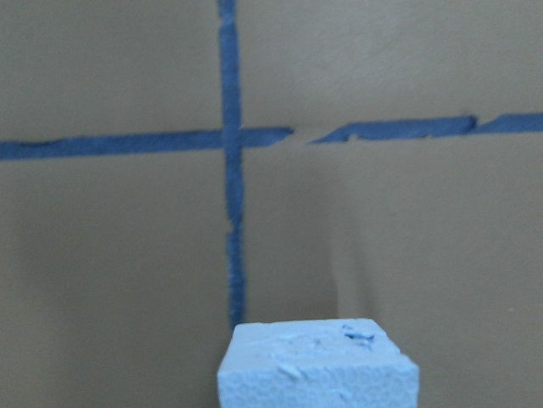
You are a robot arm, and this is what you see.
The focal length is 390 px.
Q: how far pixel (451, 353) from pixel (430, 237)
Give it in mm.
A: 60mm
Q: Depth of pixel (411, 192) from the viewer in mm?
A: 204mm
Q: How far apart are pixel (53, 234) and pixel (479, 352) in real space, point to point in mm?
A: 226mm
Q: Depth of pixel (51, 62) from the viewer in mm?
A: 204mm
Q: Estimate how far from the lens pixel (479, 352) is. Give it in mm.
A: 201mm
Q: If I drew a straight line from pixel (411, 192) to pixel (51, 62), how long would it be in mm?
A: 199mm
Q: Camera-to-pixel (451, 353) range in mm?
A: 200mm
Q: Could you estimate how far pixel (335, 57) is from the camera in mm?
A: 206mm
